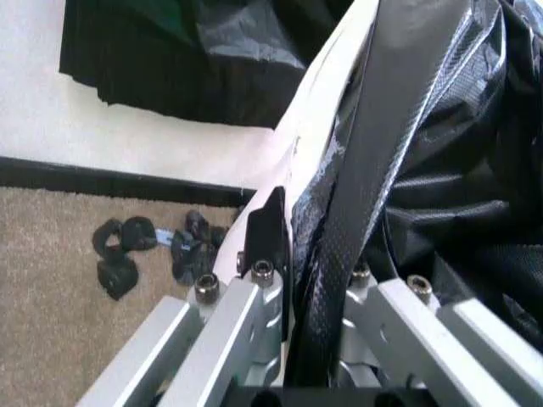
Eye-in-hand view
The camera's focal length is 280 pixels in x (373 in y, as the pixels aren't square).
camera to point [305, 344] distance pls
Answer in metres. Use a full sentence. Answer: Seen from the camera, point [305, 344] lies at a depth of 0.096 m.
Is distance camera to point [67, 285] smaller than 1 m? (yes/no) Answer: yes
